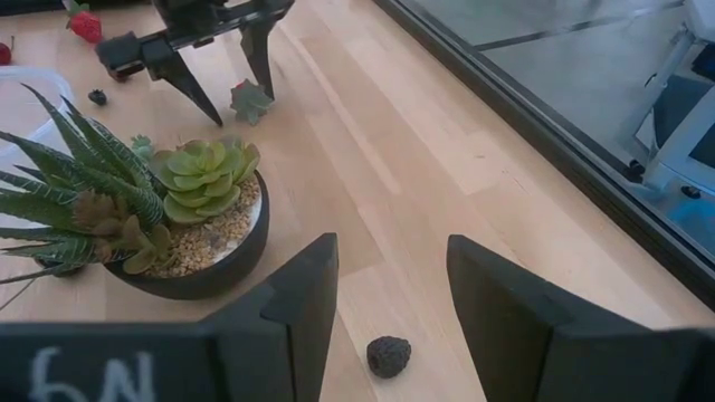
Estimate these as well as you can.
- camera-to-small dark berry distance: 21.2 cm.
